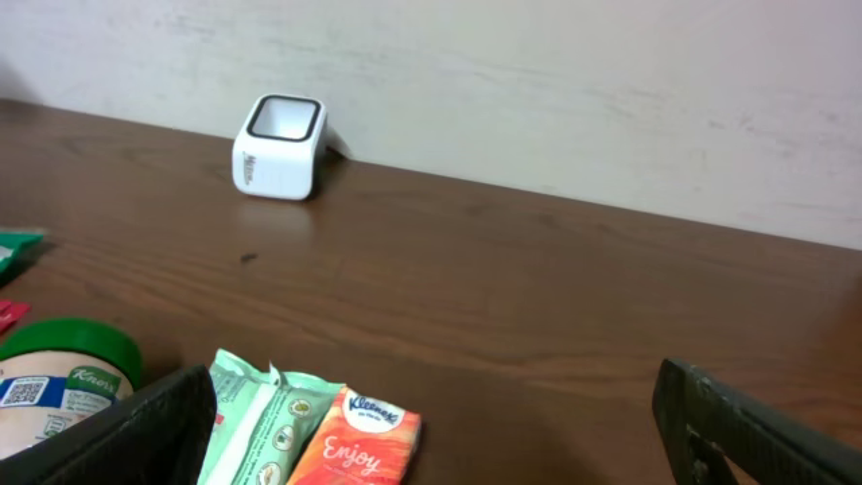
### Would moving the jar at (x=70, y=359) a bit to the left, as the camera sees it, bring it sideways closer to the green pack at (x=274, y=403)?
no

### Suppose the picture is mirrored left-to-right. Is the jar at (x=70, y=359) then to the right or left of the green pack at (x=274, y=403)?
right

